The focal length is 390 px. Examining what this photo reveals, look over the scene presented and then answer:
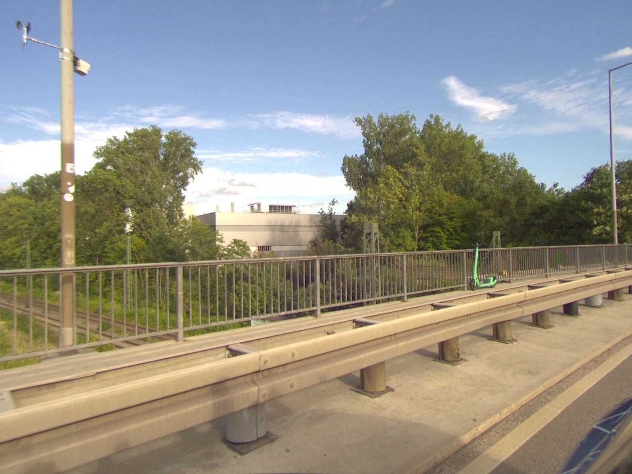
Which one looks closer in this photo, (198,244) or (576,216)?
(576,216)

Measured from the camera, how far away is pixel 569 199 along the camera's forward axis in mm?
43658

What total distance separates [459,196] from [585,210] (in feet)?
48.6

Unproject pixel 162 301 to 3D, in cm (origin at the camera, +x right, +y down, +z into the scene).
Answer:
(-2590, 1061, 6488)

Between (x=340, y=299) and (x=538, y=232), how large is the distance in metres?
25.2

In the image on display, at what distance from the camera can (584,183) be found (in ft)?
136

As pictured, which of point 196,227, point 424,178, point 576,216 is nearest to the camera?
point 576,216

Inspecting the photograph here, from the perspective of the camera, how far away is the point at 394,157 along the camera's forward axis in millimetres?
72804

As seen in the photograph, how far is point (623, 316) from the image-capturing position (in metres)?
7.08

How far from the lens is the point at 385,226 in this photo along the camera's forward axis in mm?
49679

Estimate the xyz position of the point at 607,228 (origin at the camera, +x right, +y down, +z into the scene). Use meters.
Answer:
(24.34, -0.69, 34.57)

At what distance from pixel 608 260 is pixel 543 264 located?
5.43 metres

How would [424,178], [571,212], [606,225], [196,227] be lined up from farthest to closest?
[196,227]
[424,178]
[571,212]
[606,225]

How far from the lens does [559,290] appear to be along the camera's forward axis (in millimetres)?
5948

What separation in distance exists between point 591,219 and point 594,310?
128 ft

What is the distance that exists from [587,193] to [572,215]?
3581 mm

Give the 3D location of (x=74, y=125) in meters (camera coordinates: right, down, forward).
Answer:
(-2.87, -1.28, 4.46)

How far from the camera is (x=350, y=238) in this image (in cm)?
5145

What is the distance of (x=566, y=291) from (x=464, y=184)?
62468 mm

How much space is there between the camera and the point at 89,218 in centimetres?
7688

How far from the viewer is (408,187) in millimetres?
58889

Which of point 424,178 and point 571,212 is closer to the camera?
point 571,212
